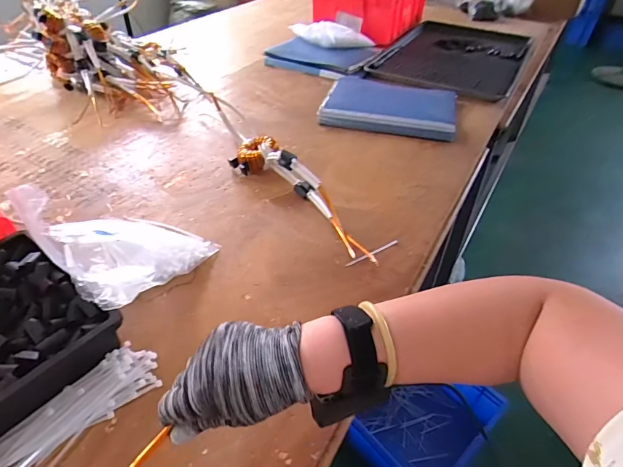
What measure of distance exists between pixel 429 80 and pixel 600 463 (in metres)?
1.050

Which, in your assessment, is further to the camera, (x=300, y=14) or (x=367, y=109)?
(x=300, y=14)

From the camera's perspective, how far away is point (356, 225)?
2.246ft

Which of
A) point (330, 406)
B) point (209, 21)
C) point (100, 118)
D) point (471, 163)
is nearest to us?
point (330, 406)

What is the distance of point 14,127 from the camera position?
91.5cm

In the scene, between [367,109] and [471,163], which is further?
[367,109]

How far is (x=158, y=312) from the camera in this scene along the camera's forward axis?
1.781 ft

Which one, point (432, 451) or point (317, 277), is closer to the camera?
point (317, 277)

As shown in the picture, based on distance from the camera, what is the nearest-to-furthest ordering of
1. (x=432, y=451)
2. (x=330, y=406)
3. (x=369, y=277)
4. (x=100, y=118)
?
(x=330, y=406)
(x=369, y=277)
(x=100, y=118)
(x=432, y=451)

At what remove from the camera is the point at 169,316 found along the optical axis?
1.769 feet

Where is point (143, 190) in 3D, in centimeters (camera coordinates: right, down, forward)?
(-31.2, -8.1, 75.1)

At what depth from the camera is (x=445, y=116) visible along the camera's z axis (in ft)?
3.084

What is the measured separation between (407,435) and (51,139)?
3.808ft

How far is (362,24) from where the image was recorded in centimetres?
133.3

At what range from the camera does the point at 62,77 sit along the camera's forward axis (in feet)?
3.336

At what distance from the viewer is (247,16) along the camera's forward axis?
4.916ft

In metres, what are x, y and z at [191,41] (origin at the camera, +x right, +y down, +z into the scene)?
(-0.403, -0.642, 1.352)

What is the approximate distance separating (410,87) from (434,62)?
170 millimetres

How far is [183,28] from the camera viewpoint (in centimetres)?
141.4

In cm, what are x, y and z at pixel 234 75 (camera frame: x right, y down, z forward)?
(-21.8, -45.0, 114.7)

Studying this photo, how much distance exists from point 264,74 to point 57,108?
540 mm

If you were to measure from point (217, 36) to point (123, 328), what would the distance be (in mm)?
1177

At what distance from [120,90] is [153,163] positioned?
0.330 metres
